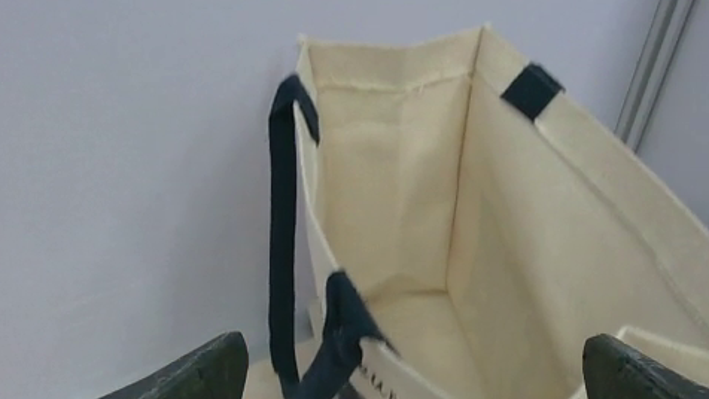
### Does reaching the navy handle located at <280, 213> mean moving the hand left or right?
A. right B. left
B

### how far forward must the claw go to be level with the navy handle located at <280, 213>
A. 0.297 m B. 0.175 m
B

